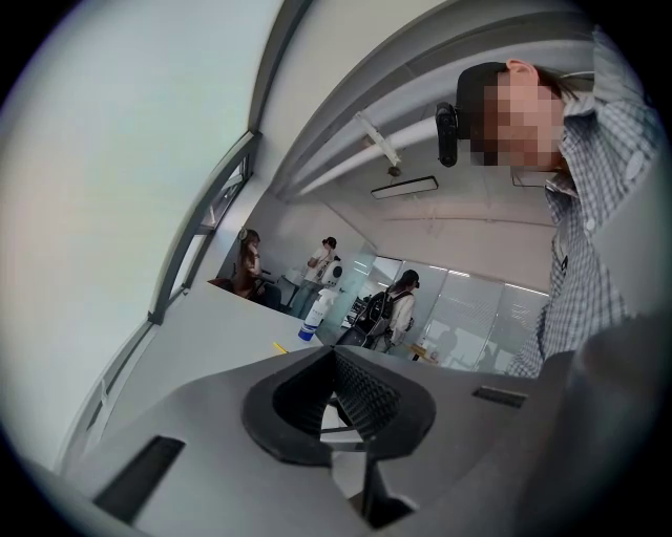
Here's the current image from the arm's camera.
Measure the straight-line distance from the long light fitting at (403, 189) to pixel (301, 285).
Best guess: 2.20 m.
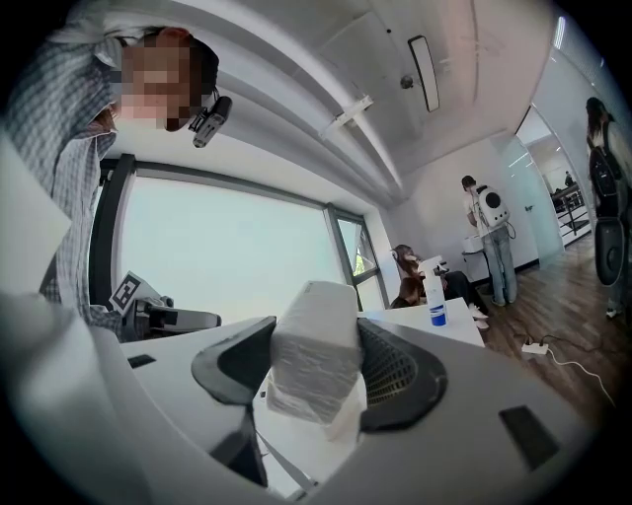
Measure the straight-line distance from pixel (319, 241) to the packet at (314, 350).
Best guess: 1.35 m.
